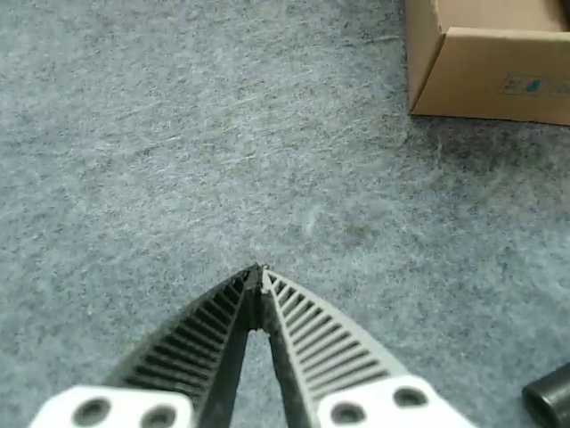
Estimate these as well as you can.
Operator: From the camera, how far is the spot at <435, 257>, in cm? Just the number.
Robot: 17.3
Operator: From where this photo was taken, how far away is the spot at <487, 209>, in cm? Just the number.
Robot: 18.0
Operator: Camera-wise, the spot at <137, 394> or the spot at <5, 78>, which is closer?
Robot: spot at <137, 394>
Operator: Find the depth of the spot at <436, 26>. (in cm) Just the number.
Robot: 15.9
